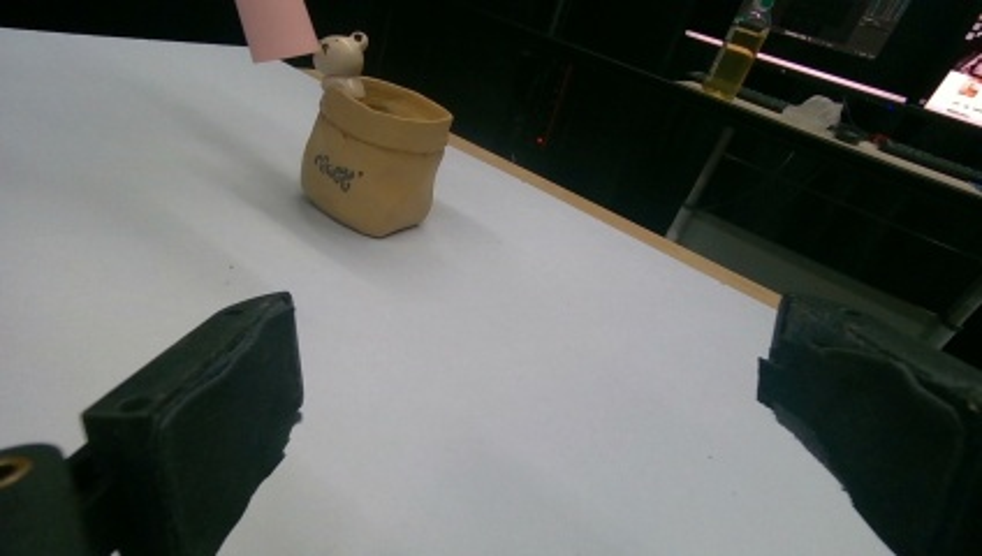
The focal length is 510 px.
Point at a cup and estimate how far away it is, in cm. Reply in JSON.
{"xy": [374, 156], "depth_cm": 28.3}
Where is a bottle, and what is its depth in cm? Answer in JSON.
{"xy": [744, 52], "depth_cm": 111.7}
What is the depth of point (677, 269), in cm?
40.6
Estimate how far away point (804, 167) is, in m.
1.467
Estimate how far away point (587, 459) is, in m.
0.205
